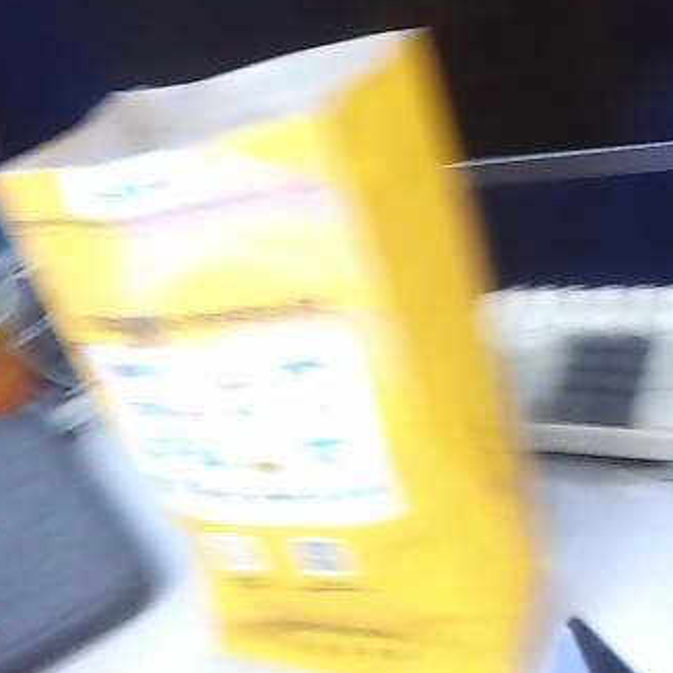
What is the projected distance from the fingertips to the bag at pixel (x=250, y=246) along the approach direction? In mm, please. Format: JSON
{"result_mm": 227}
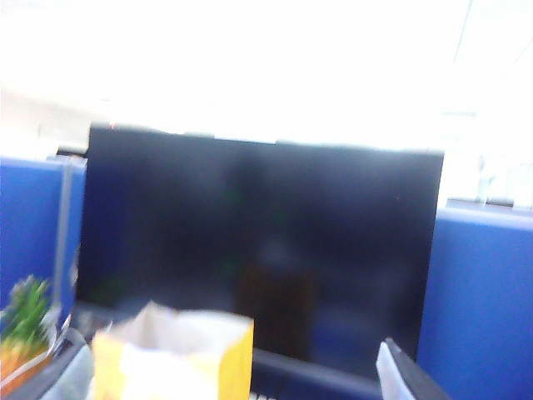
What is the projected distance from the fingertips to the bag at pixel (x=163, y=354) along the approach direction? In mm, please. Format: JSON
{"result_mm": 179}
